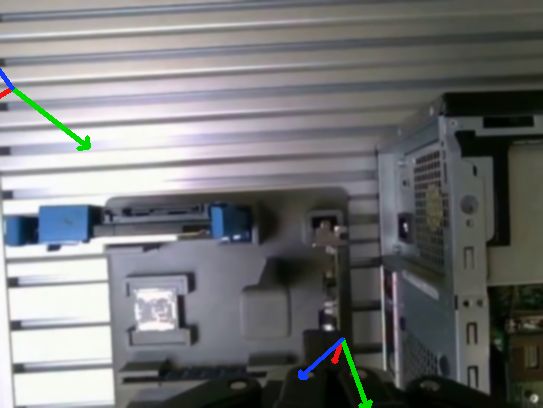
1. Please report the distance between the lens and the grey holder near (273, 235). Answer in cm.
37.2
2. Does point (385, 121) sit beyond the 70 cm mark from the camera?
No
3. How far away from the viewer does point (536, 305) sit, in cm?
35.4
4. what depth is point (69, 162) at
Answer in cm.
39.0
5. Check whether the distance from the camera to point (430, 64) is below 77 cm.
Yes
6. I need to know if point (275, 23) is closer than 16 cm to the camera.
No
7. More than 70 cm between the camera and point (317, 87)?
No
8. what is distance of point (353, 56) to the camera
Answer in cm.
37.6
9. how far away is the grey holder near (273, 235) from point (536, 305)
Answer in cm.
24.1
